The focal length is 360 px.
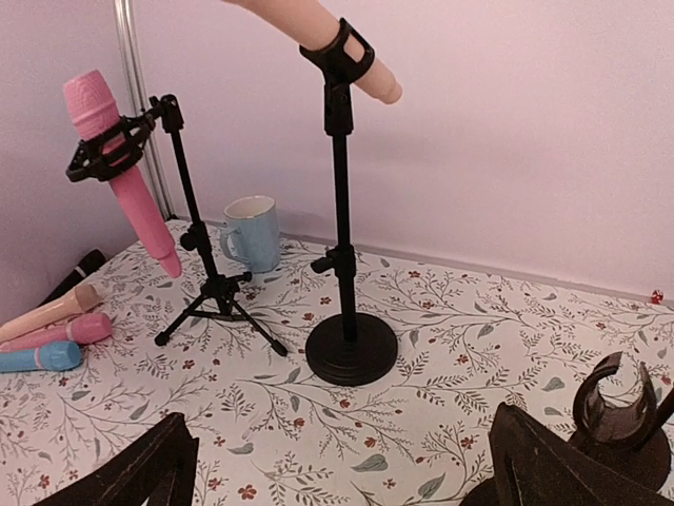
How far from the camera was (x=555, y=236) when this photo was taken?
497 millimetres

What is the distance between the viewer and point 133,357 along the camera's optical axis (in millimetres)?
431

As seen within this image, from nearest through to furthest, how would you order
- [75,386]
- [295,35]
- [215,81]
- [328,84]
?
[295,35]
[328,84]
[75,386]
[215,81]

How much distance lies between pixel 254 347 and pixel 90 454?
25.4 centimetres

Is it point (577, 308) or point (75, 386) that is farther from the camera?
point (577, 308)

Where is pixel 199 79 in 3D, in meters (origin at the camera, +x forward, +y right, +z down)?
(0.631, -0.280, -0.345)

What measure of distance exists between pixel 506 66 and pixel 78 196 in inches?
33.06

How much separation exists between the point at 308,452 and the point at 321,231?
447mm

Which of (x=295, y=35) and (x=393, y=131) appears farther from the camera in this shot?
(x=393, y=131)

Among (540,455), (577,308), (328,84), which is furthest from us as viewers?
(577,308)

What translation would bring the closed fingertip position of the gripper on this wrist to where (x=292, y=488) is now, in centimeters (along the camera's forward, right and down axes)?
(18.7, -4.4, 16.7)

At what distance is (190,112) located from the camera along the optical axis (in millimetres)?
683

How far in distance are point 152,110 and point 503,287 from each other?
515 mm

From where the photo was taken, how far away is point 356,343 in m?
0.415

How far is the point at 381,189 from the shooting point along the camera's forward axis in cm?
59.2

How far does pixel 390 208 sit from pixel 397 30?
29.2 centimetres

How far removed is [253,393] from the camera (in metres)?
0.380

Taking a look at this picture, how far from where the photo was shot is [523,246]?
530 mm

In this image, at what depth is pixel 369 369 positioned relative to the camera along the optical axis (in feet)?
1.262

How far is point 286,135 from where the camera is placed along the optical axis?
2.023ft

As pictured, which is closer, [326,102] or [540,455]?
[540,455]

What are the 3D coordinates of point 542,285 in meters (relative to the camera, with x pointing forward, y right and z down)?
(0.496, 0.318, 0.053)

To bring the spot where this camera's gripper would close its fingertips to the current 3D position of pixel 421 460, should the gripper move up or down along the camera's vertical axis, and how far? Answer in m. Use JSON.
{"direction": "down", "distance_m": 0.146}

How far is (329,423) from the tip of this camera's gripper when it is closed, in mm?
280

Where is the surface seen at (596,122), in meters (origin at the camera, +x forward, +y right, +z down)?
(0.387, 0.358, -0.178)

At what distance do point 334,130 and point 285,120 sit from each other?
36.2 centimetres

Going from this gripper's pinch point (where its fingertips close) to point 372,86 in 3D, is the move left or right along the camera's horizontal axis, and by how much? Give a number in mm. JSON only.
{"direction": "right", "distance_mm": 28}
